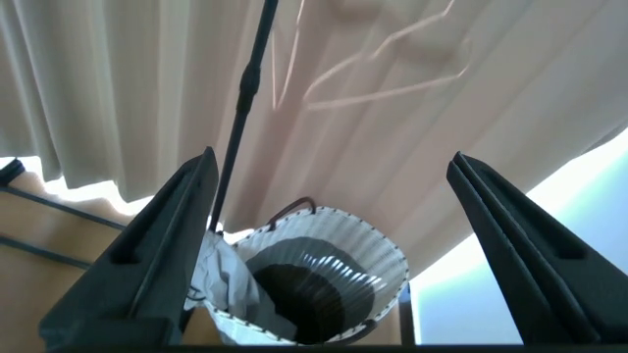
Question: Less than 40 centimetres between the lens and the spot at [480, 21]? Yes or no?
Answer: No.

Question: Find the real distance, not the image one, between the spot at [151, 85] and the spot at [333, 149]. Answer in a sentence.
Answer: As the crow flies, the spot at [151, 85] to the spot at [333, 149] is 51.5 centimetres.

Question: For the log: distance between the spot at [480, 21] and the spot at [428, 143]? Answer in a sentence.
Answer: From the spot at [480, 21] to the spot at [428, 143] it is 34.4 centimetres.

Question: How far away from the viewer does the spot at [112, 171] sit? Answer in a sentence.
Answer: From the lens, the spot at [112, 171] is about 108.8 centimetres away.

Question: I'm wondering how far the spot at [52, 225] is from the spot at [121, 104]. Answer in a sentence.
Answer: The actual distance between the spot at [121, 104] and the spot at [52, 225] is close to 46.4 centimetres.

Question: The spot at [151, 85] nearer to the lens than the spot at [333, 149]? Yes or no?
Answer: Yes.

Question: what depth is the spot at [121, 104] at
Answer in a sentence.
Answer: Seen from the camera, the spot at [121, 104] lies at a depth of 88.0 centimetres.

